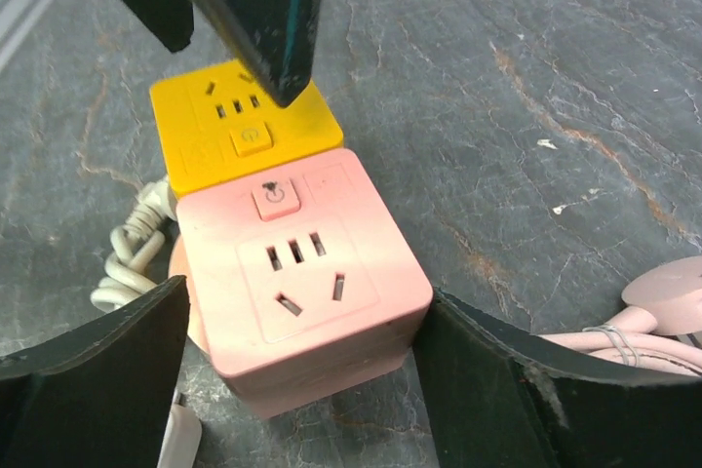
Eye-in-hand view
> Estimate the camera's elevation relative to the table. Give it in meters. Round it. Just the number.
0.19
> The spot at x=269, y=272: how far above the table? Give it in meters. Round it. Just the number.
0.09
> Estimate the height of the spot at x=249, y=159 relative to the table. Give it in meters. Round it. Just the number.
0.09
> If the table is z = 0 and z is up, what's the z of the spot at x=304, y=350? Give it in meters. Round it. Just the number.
0.09
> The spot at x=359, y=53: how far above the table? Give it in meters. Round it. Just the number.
0.00
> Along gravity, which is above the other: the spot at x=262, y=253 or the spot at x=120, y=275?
spot at x=262, y=253
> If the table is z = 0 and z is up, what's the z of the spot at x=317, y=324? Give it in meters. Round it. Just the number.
0.09
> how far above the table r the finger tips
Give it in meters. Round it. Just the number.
0.05
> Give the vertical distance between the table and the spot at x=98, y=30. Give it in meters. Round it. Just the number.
0.00
